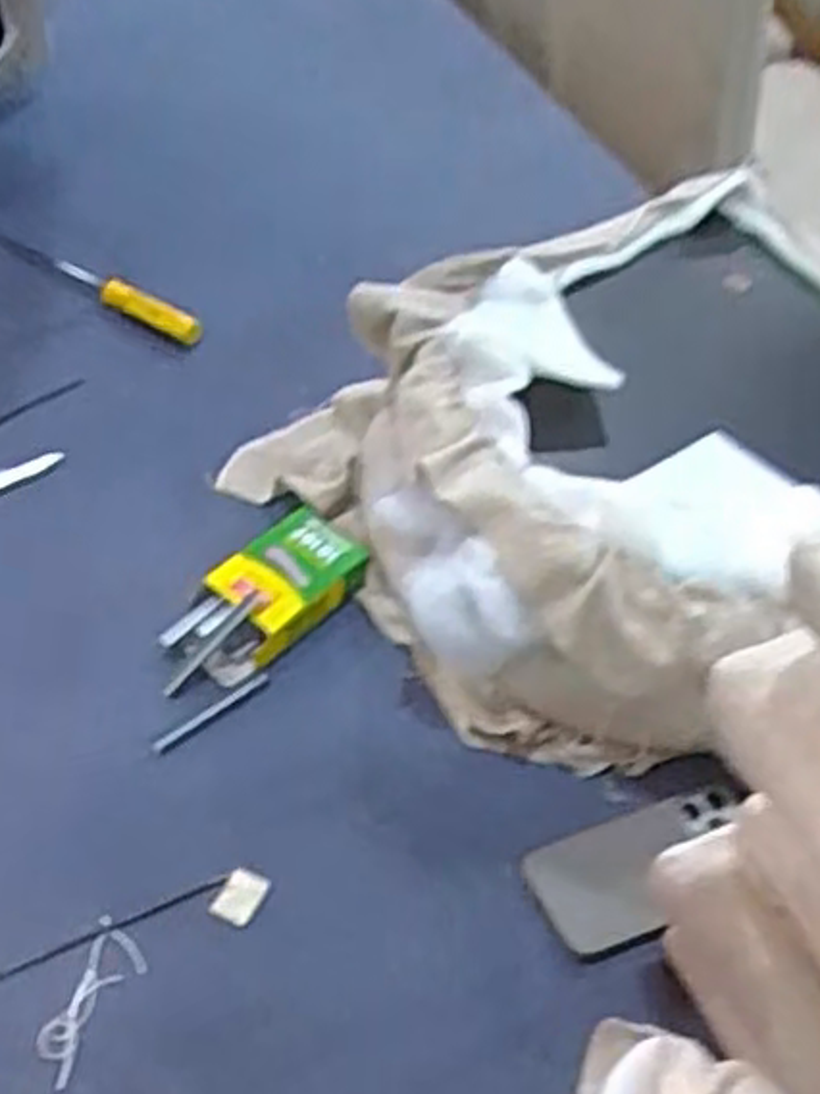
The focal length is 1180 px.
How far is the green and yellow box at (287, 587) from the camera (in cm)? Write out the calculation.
Opposite edges: (251, 655), (366, 562)
Physical size ≈ 11.8 cm
Size in pixels = sqrt((366 - 251)^2 + (655 - 562)^2) = 148 px
Distance = focal length * physical size / size in pixels = 1180 * 11.8 / 148 = 94.1 cm
